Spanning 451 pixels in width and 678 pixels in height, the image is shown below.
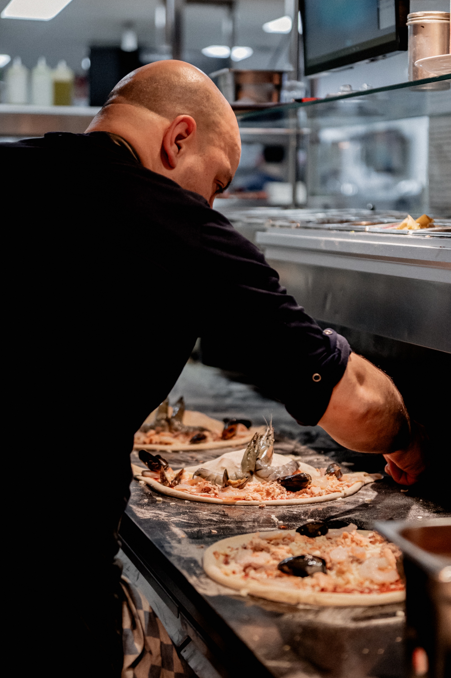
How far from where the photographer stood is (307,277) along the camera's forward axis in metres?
1.93

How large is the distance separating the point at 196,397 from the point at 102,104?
2.31m

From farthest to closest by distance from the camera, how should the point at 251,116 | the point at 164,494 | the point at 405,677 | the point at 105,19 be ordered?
the point at 105,19 > the point at 251,116 > the point at 164,494 > the point at 405,677

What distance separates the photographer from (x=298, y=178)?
2982 mm

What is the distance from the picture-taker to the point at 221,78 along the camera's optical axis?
2.40m

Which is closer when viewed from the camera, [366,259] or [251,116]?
[366,259]

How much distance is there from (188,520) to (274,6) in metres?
5.97

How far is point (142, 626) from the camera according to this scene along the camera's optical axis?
1230mm

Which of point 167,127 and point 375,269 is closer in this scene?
point 167,127

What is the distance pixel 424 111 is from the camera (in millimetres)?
2120

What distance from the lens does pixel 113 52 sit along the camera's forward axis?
390 centimetres

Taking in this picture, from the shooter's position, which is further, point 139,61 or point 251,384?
point 139,61

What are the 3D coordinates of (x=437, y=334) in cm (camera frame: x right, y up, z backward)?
(41, 1, -138)

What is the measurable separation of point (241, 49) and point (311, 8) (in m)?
6.12

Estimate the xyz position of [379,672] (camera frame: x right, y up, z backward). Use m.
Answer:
(0.19, -0.41, -0.87)

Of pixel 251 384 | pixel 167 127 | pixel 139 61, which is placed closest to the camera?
pixel 167 127

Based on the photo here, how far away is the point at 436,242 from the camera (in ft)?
4.49

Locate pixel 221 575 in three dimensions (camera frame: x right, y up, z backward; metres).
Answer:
(-0.01, -0.37, -1.11)

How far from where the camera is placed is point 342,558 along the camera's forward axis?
1.18m

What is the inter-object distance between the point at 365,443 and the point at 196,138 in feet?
2.04

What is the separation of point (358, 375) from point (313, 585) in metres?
0.36

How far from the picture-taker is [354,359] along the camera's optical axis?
1.24 meters

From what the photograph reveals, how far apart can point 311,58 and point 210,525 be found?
1.43 metres
